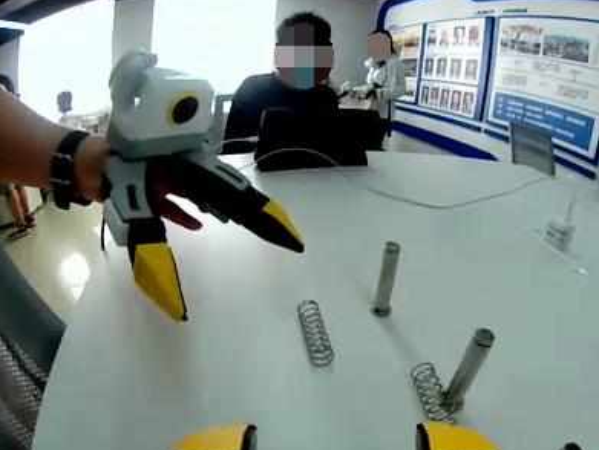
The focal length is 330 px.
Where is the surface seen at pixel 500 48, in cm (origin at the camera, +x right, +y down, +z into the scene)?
(161.5, -160.7, 207.4)

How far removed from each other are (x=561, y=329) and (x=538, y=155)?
1.898m

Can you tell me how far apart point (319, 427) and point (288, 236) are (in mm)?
144

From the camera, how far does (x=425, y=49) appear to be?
3.115m

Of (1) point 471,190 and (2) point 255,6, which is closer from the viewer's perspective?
(1) point 471,190

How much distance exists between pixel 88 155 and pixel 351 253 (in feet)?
0.875

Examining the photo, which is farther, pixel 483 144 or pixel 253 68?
pixel 253 68

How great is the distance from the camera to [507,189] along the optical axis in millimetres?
612

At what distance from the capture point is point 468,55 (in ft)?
8.158

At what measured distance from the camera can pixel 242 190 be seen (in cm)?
25.4

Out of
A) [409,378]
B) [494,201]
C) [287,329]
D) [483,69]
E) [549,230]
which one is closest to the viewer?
[409,378]

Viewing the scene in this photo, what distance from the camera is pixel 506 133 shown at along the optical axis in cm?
221.9

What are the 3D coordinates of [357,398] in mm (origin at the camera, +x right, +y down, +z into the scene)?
(32, 100, 165)

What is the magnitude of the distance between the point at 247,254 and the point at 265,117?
31.1 cm

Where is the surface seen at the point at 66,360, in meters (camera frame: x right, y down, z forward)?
(-0.177, 0.089, 0.178)

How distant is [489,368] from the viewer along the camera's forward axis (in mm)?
178

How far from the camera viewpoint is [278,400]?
164 millimetres

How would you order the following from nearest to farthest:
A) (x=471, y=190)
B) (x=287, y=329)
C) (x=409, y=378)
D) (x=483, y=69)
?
(x=409, y=378) → (x=287, y=329) → (x=471, y=190) → (x=483, y=69)

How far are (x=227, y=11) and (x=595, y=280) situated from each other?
465.2cm

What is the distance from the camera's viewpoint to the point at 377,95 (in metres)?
2.286

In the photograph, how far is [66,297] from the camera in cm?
147.3

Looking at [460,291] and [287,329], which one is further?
[460,291]

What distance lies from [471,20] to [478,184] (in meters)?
2.841
